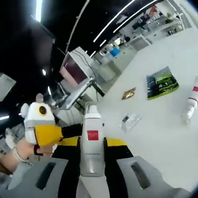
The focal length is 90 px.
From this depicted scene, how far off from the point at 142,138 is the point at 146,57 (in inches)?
24.56

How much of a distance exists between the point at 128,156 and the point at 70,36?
13.631 feet

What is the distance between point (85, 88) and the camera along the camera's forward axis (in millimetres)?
537

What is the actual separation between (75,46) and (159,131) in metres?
5.243

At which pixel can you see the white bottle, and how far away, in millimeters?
(92, 140), 98 millimeters

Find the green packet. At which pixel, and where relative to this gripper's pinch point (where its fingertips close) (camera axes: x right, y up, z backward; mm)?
(162, 88), offset (204, 91, -99)

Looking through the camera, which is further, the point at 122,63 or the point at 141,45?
the point at 122,63

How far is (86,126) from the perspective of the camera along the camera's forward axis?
11.2 centimetres

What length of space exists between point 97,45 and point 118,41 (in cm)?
126.2

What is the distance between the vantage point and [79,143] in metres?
0.094

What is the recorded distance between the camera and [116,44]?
420.9 cm

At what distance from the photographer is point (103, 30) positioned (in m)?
3.891

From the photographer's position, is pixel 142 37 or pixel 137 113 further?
pixel 142 37

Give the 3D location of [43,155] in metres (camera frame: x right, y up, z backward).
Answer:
(-0.135, -0.143, -0.153)

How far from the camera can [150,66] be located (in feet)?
1.287

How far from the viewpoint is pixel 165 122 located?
149 mm

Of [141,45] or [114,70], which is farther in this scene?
[114,70]

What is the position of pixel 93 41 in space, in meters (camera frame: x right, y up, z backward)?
(-0.267, 3.358, -4.346)

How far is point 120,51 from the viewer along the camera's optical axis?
2.516m
